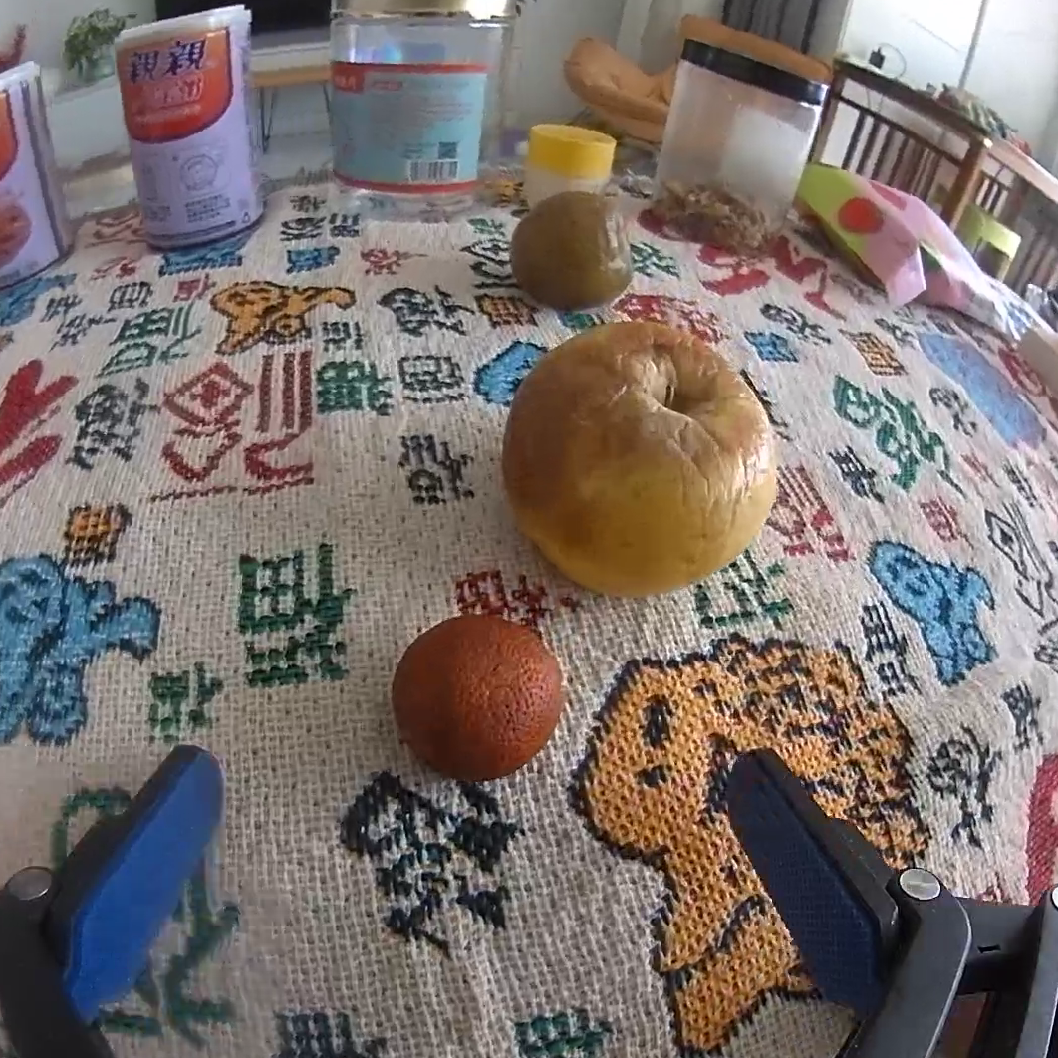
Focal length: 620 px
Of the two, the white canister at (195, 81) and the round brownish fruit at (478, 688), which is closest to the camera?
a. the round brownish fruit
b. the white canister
a
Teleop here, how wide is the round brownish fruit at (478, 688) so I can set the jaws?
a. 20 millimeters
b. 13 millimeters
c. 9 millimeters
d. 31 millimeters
d
